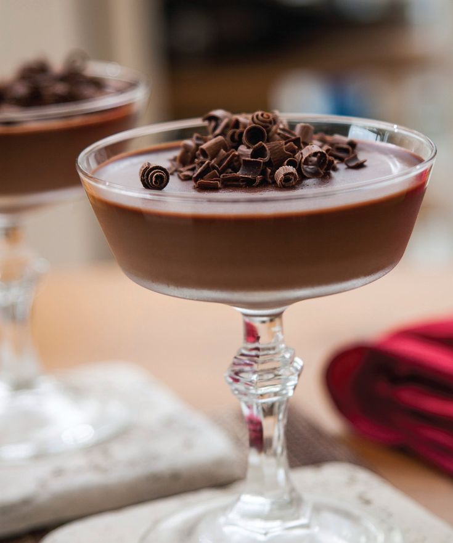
(1) Work out whether the chocolate mousse near (260, 222) or pixel (327, 434) is the more distant one. Reply in plain English.
Solution: pixel (327, 434)
(2) Identify the one closer to the camera: the glass foot near (301, 531) or pixel (38, 391). Reply in plain English.
Solution: Pretty sure it's the glass foot near (301, 531).
(3) Guess how far the glass rim near (268, 195) is from the lens. (Unit: cm) Reply in plain English.
Solution: 34.7 cm or so.
(4) distance from camera to pixel (301, 164)? (Unit: cm) Reply in plain English.
Solution: 36.5 cm or so.
